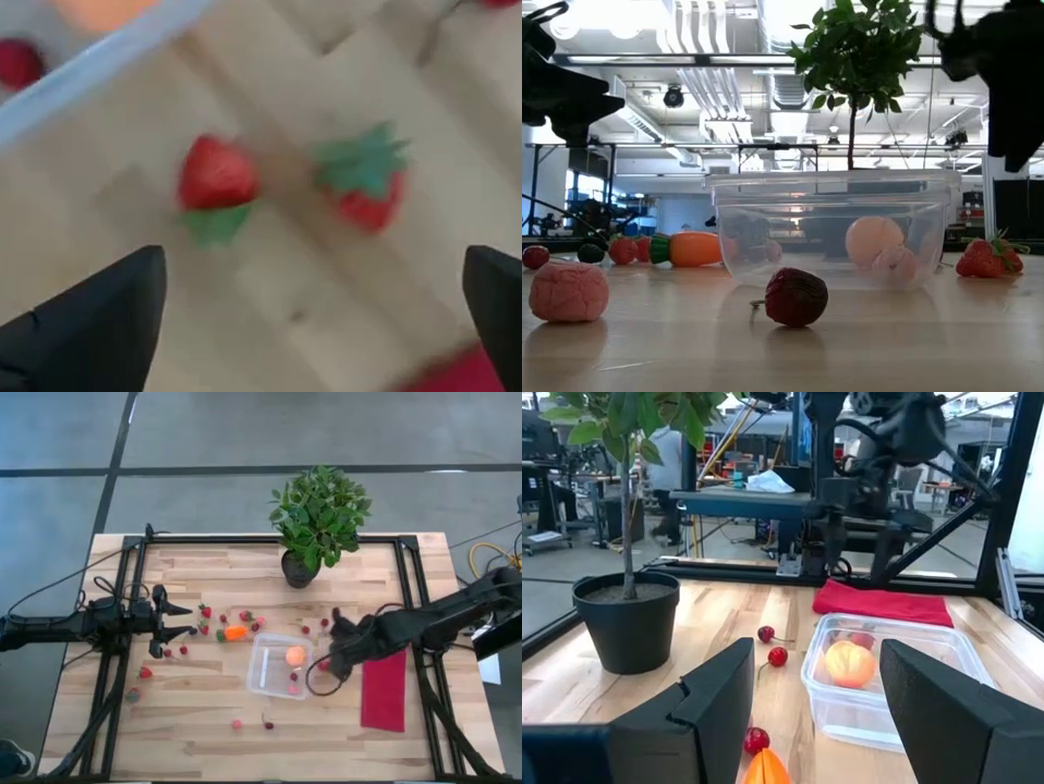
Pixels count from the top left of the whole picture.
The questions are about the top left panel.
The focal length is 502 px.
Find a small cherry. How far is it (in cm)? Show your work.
Pixel: (13, 58)
Endpoints: (6, 37), (11, 91)
Apparent span = √((11 - 6)² + (91 - 37)²) = 54 px
Real span ≈ 2.1 cm
Depth = focal length · real span / apparent span = 502 · 2.1 / 54 = 19.5 cm
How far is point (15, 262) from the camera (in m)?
0.212
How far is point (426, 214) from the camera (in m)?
0.204
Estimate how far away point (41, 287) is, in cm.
21.2
